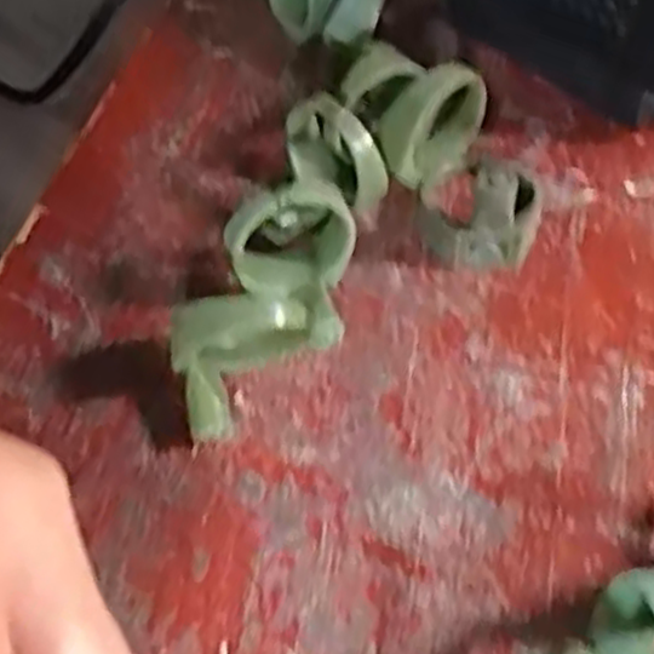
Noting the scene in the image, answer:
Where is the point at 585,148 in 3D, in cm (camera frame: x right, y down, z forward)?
(6.1, -4.2, 21.4)

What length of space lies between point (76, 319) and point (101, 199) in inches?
1.26

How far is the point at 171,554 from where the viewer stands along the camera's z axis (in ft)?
0.564

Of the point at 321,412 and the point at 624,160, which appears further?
the point at 624,160

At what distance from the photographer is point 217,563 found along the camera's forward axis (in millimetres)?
171

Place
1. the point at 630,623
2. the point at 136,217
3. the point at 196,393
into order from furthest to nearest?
the point at 136,217 > the point at 196,393 > the point at 630,623

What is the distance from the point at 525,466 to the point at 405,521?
0.026 metres

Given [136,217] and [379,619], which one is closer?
[379,619]

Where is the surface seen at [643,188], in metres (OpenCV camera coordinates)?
(0.072, -0.032, 0.208)

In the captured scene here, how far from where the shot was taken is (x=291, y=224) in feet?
0.651

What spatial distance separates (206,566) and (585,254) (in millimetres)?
104

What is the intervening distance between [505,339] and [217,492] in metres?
0.067

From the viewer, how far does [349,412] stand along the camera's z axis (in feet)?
0.607

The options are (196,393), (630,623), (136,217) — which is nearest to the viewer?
(630,623)

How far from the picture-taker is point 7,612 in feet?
0.393

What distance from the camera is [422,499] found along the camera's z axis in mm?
176

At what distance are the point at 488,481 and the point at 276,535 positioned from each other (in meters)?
0.042

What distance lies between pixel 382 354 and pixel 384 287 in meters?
0.017

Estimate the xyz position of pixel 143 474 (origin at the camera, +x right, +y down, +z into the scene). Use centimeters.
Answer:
(-3.6, 2.9, 18.1)

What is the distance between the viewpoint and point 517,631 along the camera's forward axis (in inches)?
6.45

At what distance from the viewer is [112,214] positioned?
0.689 ft

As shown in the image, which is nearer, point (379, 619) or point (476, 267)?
point (379, 619)

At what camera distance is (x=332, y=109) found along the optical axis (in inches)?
7.36
